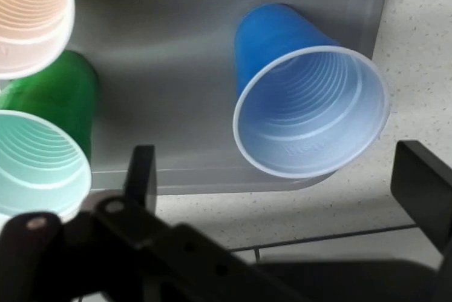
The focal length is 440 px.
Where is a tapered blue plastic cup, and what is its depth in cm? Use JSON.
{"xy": [312, 92], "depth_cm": 33.3}
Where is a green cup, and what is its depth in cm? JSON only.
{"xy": [19, 145], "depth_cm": 34.1}
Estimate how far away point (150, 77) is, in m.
0.381
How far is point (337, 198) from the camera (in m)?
0.467
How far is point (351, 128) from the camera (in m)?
0.290
